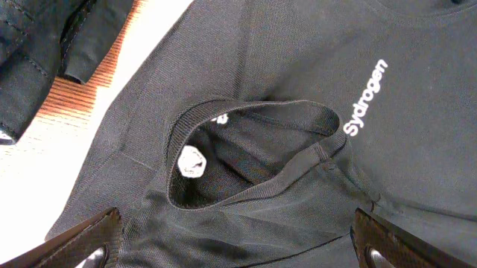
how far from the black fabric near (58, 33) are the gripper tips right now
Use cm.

13.7

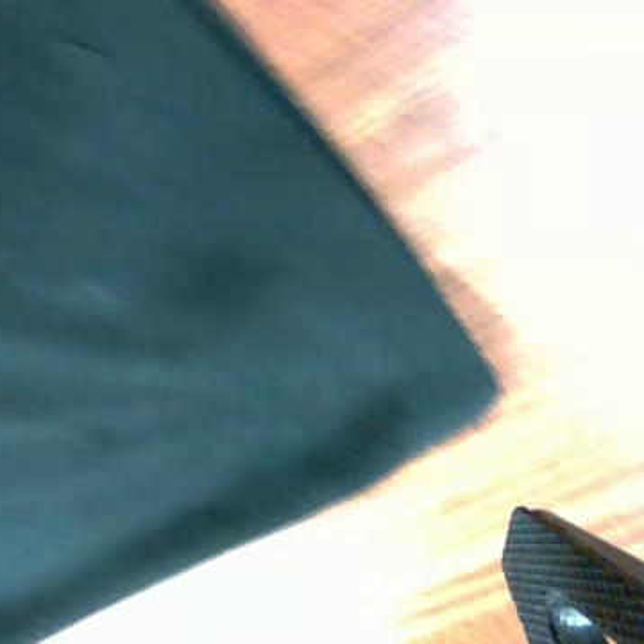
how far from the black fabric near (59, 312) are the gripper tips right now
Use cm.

7.0

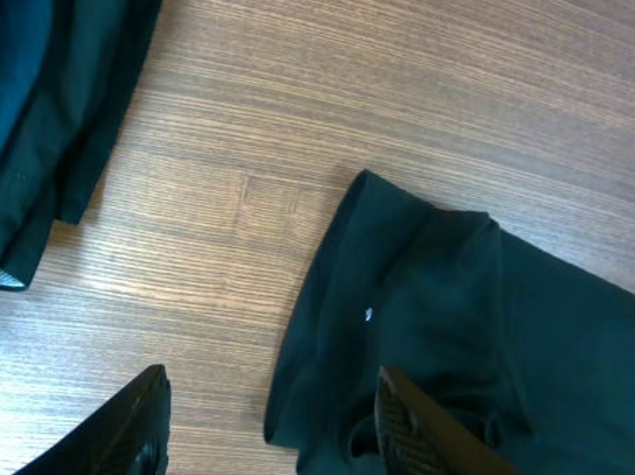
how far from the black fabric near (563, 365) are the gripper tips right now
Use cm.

35.4

